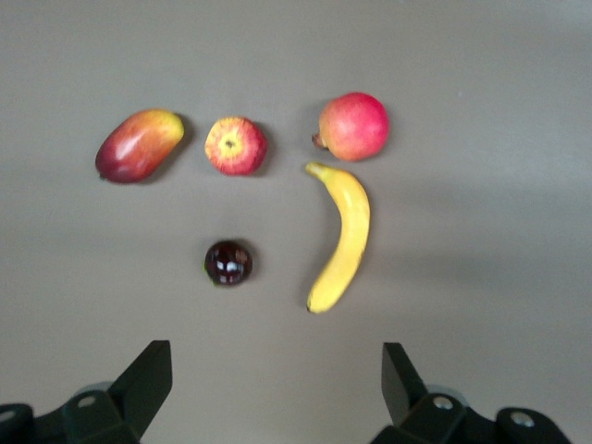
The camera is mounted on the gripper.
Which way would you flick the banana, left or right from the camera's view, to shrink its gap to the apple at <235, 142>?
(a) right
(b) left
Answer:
(b)
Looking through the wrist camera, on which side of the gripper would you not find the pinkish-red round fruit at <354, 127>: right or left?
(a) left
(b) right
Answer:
(a)
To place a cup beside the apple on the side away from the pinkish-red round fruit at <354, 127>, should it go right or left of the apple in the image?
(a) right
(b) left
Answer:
(b)
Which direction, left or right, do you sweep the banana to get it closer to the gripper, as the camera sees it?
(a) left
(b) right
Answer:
(a)
